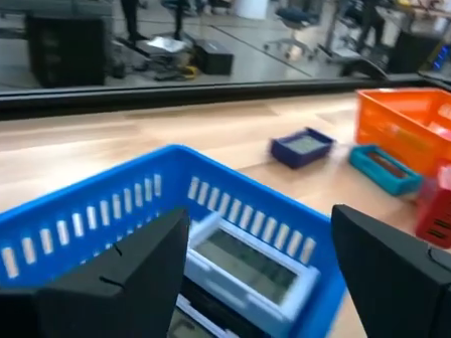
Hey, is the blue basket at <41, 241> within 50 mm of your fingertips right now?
no

